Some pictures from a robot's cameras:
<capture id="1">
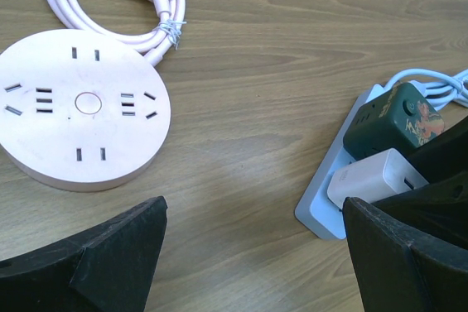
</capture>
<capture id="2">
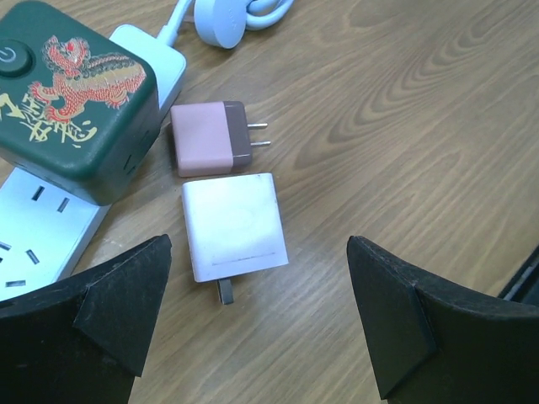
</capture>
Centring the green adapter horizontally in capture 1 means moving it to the left.
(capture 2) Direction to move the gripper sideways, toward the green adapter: left.
